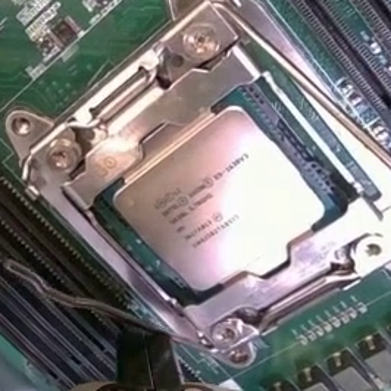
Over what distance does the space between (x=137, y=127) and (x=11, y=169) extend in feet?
0.13

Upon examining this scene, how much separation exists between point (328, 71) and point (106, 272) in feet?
0.27

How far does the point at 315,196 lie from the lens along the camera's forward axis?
0.15m

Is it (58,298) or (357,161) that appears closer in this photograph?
(357,161)

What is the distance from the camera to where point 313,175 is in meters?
0.15

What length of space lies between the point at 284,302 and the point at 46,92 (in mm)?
87

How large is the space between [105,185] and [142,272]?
30 millimetres

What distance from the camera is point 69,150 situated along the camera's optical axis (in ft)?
0.48

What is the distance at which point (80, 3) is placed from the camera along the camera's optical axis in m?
0.14

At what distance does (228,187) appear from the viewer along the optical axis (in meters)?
0.15

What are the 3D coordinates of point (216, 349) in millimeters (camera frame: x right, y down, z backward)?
(6, 45, -177)

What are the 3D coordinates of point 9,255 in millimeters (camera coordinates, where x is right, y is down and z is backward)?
(-55, 18, -165)

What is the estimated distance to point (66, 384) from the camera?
187mm

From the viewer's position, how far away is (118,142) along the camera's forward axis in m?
0.15

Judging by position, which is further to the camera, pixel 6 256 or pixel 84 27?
pixel 6 256

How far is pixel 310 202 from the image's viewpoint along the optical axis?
0.498ft

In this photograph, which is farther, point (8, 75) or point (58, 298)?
point (58, 298)
